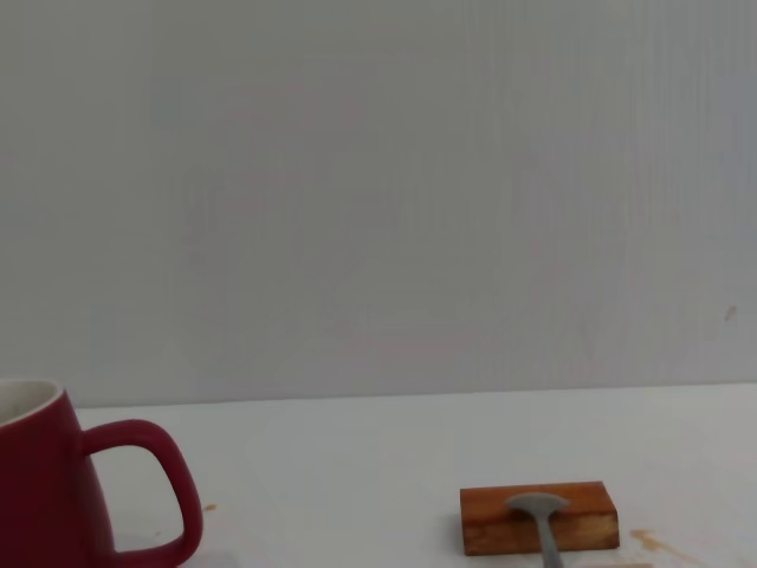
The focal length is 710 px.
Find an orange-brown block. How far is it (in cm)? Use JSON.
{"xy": [495, 529], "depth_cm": 28.7}
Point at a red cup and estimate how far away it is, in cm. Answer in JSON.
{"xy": [53, 514], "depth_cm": 24.3}
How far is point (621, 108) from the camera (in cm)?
43.4
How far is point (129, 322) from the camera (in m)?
0.50
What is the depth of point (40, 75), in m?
0.46
